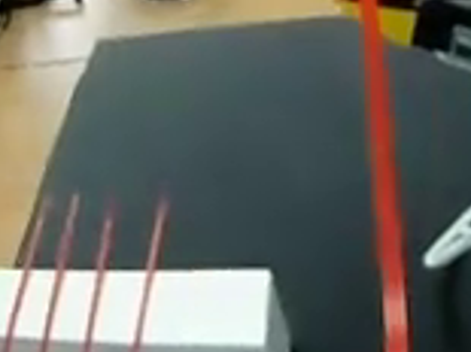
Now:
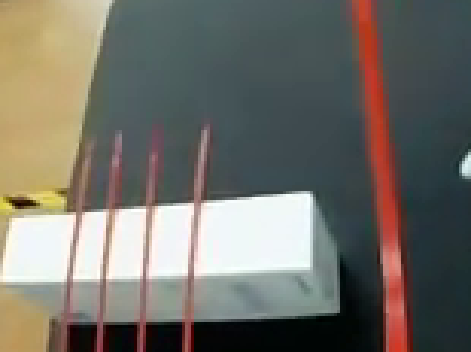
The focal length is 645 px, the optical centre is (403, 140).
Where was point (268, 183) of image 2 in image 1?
[225, 259]
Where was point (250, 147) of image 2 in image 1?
[207, 227]
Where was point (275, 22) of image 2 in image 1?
[241, 110]
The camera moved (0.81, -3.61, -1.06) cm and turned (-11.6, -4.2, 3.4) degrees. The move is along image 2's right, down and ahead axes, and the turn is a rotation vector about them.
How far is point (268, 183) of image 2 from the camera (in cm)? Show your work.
Same point in image 1: (225, 259)
Lens distortion: too large to triangulate
Depth ≈ 61.6 cm
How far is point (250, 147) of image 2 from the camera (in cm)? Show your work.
Same point in image 1: (207, 227)
Lens distortion: too large to triangulate
Depth ≈ 64.2 cm
